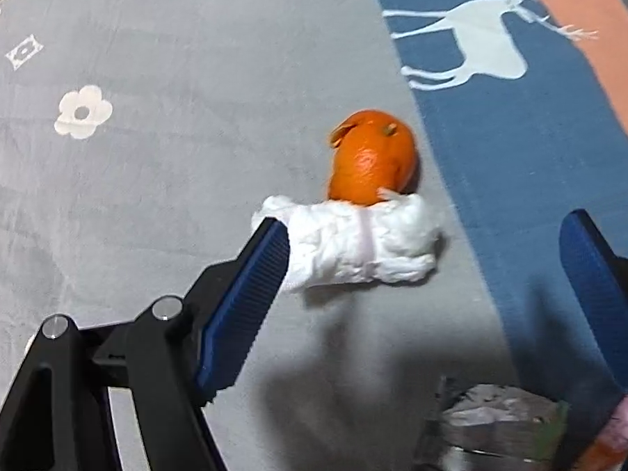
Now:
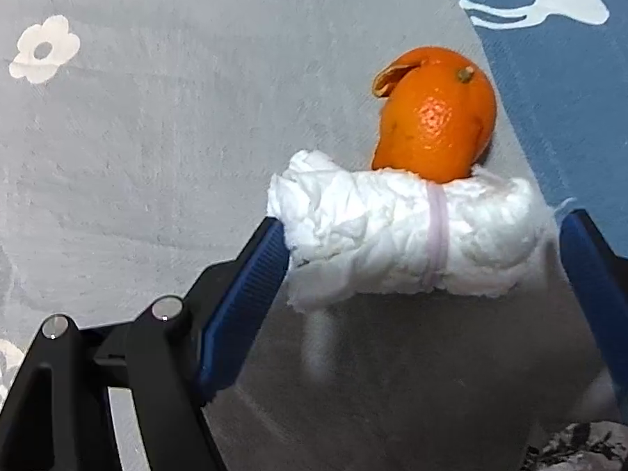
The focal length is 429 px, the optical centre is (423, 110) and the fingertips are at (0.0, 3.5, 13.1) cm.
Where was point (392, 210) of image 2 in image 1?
[336, 225]
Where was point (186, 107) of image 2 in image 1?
[197, 156]
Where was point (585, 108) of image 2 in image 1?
[496, 147]
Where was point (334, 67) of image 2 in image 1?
[306, 124]
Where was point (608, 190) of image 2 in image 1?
[513, 209]
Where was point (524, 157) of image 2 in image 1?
[444, 187]
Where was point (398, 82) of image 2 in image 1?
[344, 137]
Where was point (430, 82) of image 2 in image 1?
[363, 137]
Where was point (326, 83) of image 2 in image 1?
[300, 137]
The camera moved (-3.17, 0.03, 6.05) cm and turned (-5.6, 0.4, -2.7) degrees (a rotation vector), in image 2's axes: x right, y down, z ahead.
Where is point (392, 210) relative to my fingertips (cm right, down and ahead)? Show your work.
Same point in image 1: (336, 225)
Lens distortion: too large to triangulate
Depth ≈ 11.1 cm
Right of the camera = (x − centre x) × depth / focal length = (392 − 423) × 11.1 / 429 = -0.8 cm
Down from the camera = (y − centre y) × depth / focal length = (210 − 110) × 11.1 / 429 = 2.6 cm
Offset = (right, down, depth) − fingertips = (-0.8, 2.6, 11.1) − (0.0, 3.5, 13.1) = (-0.8, -0.9, -2.0) cm
Between the fingers? maybe
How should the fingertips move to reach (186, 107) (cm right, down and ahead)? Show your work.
Same point in image 1: (197, 156)
Lens distortion: too large to triangulate
Depth ≈ 15.7 cm
Right of the camera ≈ -9.7 cm
Down from the camera ≈ -0.1 cm
Offset = (right, down, depth) − fingertips = (-9.7, -0.1, 15.7) − (0.0, 3.5, 13.1) = (-9.7, -3.6, 2.6) cm
Between the fingers? no
